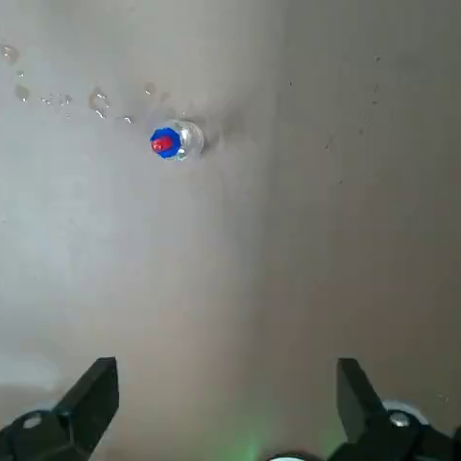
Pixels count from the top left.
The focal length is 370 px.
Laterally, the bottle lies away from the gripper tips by 3 inches to the left.
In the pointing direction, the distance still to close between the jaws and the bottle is 12 inches.
